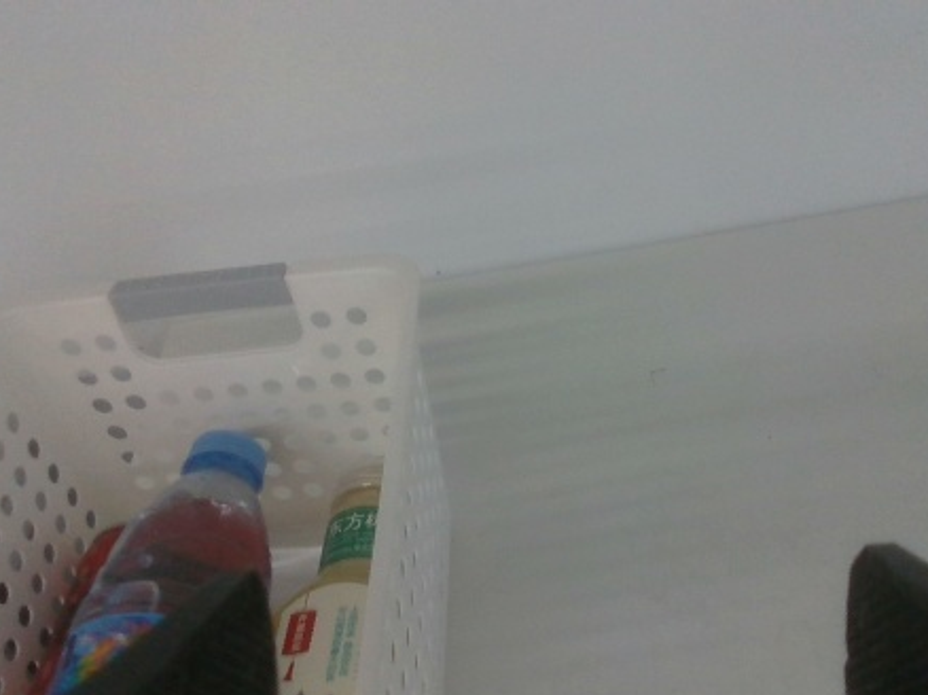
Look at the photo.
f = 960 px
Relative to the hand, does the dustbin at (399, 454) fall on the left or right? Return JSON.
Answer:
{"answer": "left"}
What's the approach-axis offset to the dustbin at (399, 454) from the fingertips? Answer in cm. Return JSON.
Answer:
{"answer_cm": 18.8}
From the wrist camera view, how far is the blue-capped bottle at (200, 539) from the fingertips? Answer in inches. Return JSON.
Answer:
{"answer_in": 10.5}
